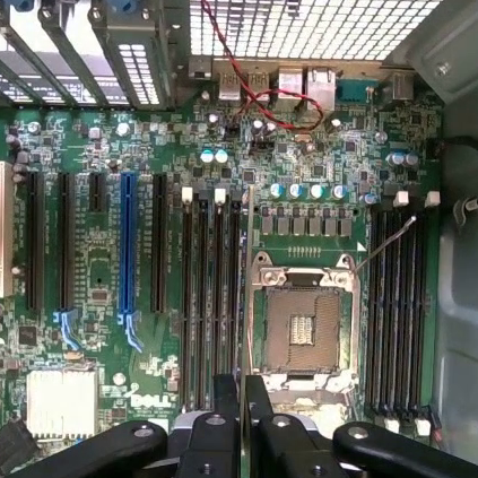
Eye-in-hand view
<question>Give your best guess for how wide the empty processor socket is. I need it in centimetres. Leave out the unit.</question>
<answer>4.8</answer>
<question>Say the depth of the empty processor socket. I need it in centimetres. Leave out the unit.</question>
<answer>29.6</answer>
